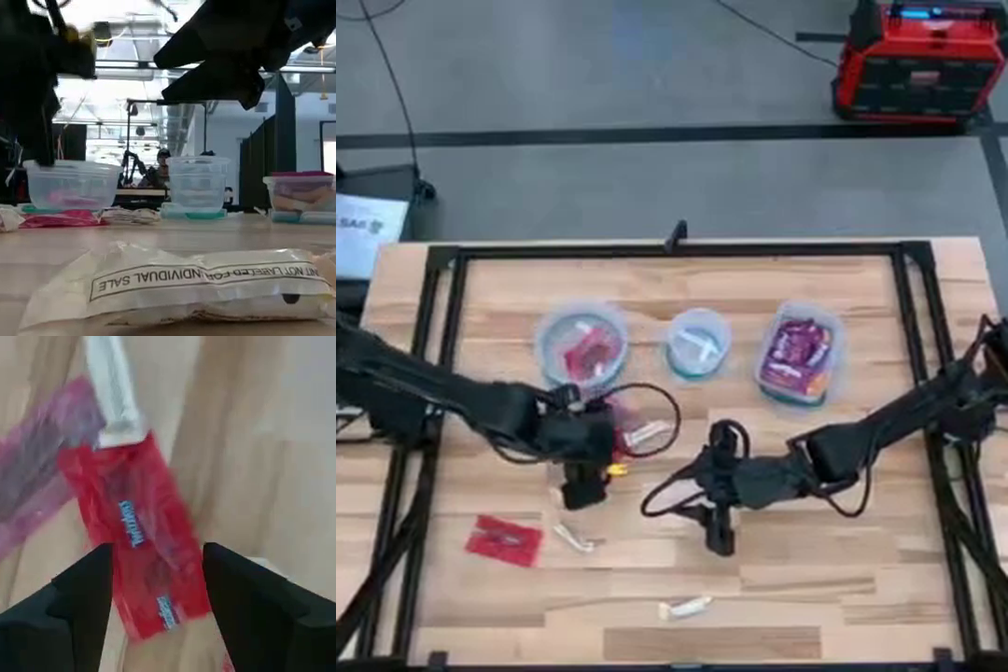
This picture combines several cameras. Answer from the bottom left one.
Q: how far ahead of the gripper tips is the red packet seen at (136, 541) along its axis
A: 4.7 cm
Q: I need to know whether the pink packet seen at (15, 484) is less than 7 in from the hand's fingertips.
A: yes
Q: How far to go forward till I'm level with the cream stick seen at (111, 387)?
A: 7.5 cm
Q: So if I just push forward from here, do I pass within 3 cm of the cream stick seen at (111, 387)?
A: no
